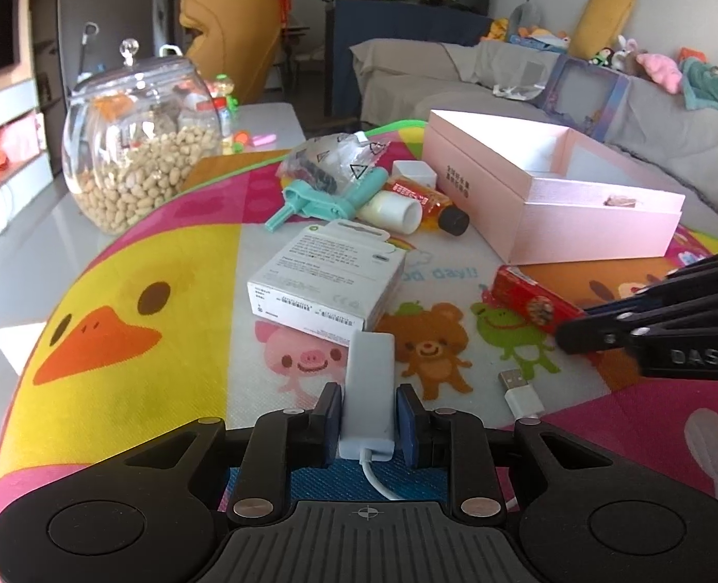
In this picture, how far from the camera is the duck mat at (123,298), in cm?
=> 21.6 cm or so.
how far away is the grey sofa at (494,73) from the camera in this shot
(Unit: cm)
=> The grey sofa at (494,73) sits about 165.4 cm away.
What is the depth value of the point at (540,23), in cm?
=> I'd estimate 147.4 cm.
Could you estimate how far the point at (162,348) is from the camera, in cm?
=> 18.6 cm from the camera.
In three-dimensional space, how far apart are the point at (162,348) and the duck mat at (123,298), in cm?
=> I'd say 6.2 cm.
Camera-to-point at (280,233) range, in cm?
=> Roughly 27.9 cm.
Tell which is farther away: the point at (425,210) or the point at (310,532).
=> The point at (425,210), it's more distant.
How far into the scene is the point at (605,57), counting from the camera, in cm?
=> Maybe 102.8 cm.
